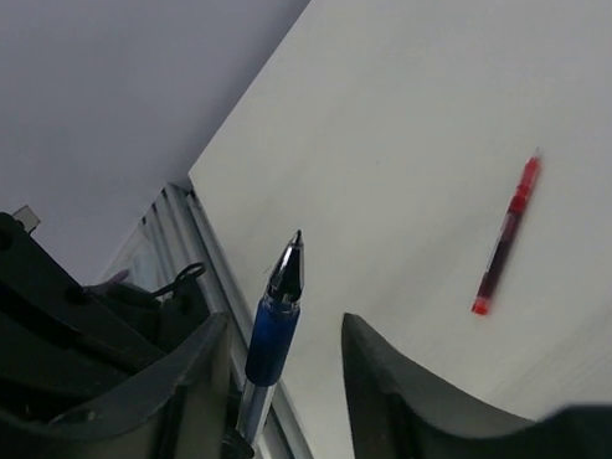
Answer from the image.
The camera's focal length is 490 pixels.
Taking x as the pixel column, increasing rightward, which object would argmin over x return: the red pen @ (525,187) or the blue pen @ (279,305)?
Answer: the blue pen
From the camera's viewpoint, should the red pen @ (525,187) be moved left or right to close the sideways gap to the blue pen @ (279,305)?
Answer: left
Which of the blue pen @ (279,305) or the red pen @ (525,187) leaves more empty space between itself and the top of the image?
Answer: the blue pen
